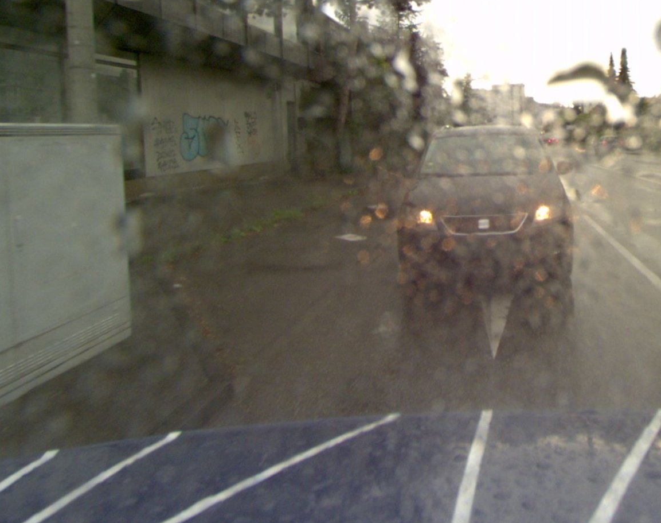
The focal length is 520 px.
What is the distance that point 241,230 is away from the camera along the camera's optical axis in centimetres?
910

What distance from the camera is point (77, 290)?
4089 mm

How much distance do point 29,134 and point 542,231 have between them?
32.1 feet

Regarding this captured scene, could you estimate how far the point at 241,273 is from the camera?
737 cm

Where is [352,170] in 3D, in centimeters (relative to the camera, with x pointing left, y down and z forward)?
(-94, -364, 2170)

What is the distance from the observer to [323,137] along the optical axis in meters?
22.4

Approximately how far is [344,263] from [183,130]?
30.4 ft

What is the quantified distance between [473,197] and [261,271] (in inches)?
126

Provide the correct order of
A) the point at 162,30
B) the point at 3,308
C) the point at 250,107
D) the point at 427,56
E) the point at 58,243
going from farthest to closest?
the point at 427,56 > the point at 250,107 > the point at 162,30 > the point at 58,243 > the point at 3,308

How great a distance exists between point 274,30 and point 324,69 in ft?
15.3

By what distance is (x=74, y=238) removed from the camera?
4006 mm

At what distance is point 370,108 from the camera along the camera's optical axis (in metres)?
23.5

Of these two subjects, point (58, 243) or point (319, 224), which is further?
point (319, 224)

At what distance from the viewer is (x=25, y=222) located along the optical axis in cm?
365

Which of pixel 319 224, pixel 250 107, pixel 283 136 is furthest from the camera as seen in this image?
pixel 283 136

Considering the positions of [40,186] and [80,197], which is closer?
[40,186]

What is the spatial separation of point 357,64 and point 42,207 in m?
19.8

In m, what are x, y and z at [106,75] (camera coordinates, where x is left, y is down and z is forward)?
(5.50, -4.86, 14.99)

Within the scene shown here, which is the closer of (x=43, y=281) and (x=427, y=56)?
(x=43, y=281)

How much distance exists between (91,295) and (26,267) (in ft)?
1.81

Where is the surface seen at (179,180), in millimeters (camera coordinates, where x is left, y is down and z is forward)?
(3667, -2195, 15122)

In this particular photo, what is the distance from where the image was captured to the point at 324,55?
21.8 m

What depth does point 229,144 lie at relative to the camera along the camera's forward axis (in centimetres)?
1727
